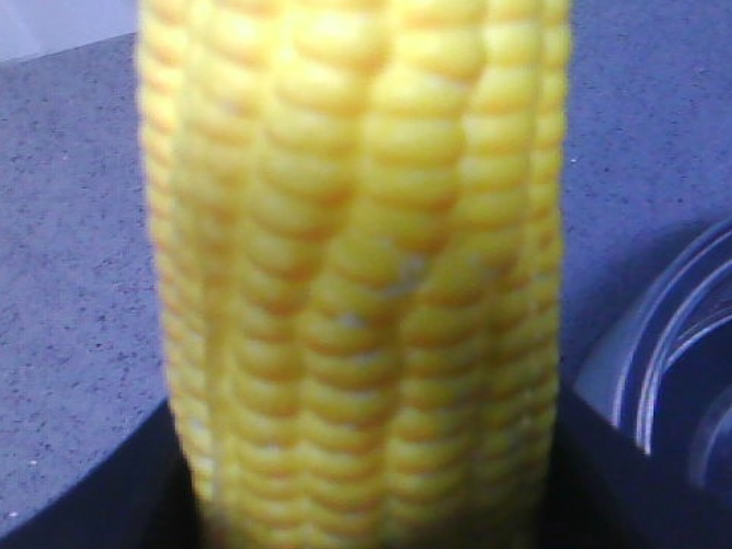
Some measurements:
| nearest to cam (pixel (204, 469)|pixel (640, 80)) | pixel (204, 469) |
